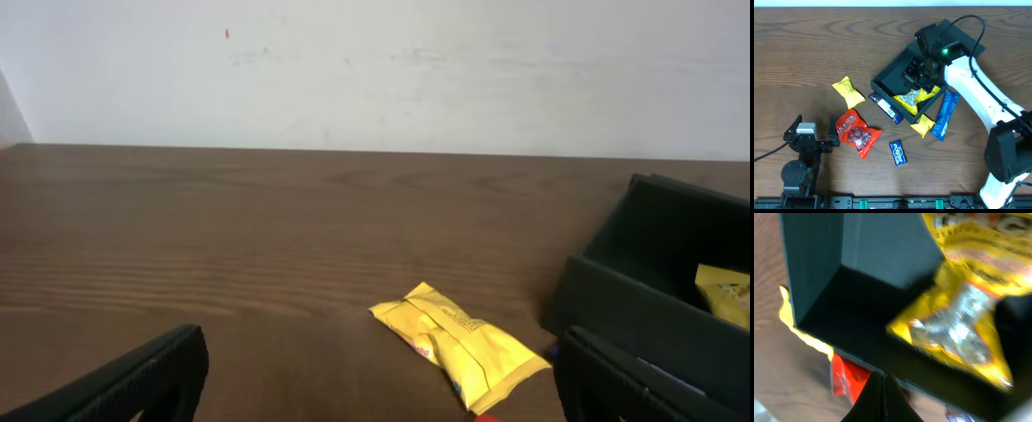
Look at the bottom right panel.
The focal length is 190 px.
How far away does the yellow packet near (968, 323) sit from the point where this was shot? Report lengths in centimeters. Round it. 13
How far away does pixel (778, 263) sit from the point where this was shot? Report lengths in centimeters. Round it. 25
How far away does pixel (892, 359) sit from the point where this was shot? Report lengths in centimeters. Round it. 17
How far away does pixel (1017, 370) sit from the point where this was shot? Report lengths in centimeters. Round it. 15
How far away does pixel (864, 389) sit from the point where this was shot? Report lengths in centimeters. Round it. 7
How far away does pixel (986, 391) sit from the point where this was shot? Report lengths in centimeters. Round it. 16
